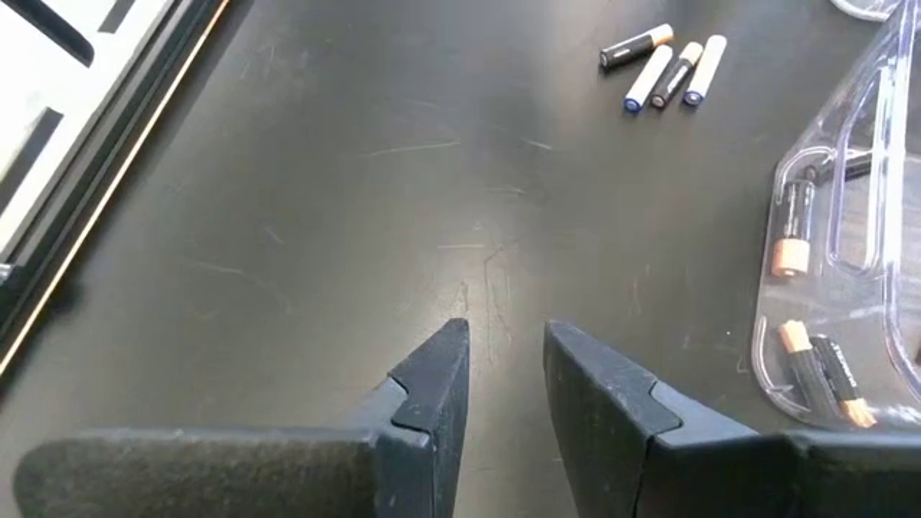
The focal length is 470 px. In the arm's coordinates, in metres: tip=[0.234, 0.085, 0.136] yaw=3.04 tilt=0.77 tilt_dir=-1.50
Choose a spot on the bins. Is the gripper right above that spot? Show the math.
Bins: pixel (849, 302)
Going straight down, the gripper lands at: (528, 406)
Offset right in the picture ≈ 0.158 m
Offset up in the picture ≈ 0.046 m
Picture right, in the arm's axes = (cos(yaw), sin(yaw)) = (cos(3.04), sin(3.04)) = (-0.995, 0.101)
Picture up, in the arm's axes = (-sin(yaw), cos(yaw)) = (-0.101, -0.995)
Move = offset right × picture right + offset up × picture up = 0.158 × (-0.995, 0.101) + 0.046 × (-0.101, -0.995) = (-0.162, -0.030) m
Goal = tip + move = (0.234, 0.085) + (-0.162, -0.030) = (0.072, 0.055) m
Length of the move = √((-0.162)² + (-0.030)²) = 0.165 m
Lined up (within 0.02 m)? 0.165 ≥ 0.02, so no
